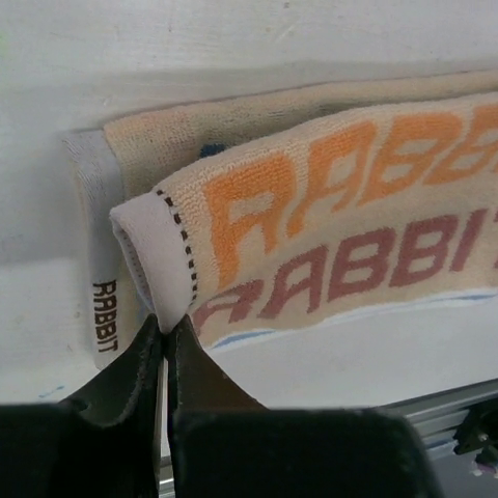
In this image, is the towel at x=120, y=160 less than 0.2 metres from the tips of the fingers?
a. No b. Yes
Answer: b
